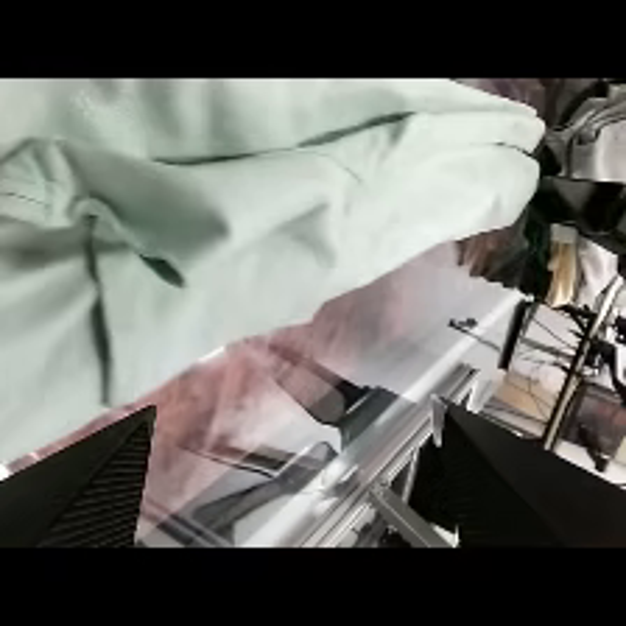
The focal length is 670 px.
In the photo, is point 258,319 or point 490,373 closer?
point 258,319

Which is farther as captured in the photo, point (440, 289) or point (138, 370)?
point (440, 289)

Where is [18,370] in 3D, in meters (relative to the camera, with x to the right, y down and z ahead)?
(-0.116, 0.020, 0.283)

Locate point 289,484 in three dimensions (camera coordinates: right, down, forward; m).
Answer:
(-0.003, 0.140, 0.585)

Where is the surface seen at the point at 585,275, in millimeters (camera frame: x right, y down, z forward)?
(462, -77, 1057)

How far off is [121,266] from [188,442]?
5.43 inches

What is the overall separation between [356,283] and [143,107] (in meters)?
0.254

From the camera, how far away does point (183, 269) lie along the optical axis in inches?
13.31

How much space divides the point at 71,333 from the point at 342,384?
32.5 centimetres

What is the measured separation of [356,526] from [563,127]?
1.877 ft

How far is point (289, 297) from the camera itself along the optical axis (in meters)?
0.433

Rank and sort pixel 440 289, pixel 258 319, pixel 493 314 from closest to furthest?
pixel 258 319 < pixel 440 289 < pixel 493 314

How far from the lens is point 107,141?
28.3cm

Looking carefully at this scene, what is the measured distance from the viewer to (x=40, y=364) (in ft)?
0.959

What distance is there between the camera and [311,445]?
1.936 ft

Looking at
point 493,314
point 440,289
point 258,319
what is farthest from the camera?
point 493,314

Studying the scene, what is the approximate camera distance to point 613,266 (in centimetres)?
106.1

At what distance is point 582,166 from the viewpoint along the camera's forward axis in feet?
2.961

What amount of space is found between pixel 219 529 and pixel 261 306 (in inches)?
7.47

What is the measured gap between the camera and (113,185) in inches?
11.55

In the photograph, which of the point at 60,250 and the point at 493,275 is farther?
the point at 493,275

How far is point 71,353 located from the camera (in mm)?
304

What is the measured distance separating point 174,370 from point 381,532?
627 mm
